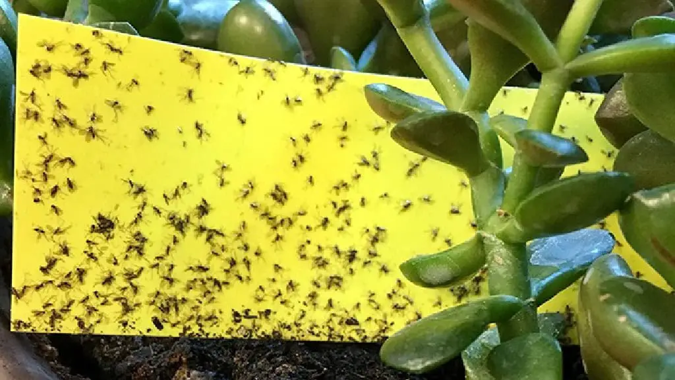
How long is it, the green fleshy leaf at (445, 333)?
about 3 centimetres
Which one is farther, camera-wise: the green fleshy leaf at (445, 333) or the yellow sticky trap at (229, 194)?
the yellow sticky trap
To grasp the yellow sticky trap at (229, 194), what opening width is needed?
about 9 centimetres
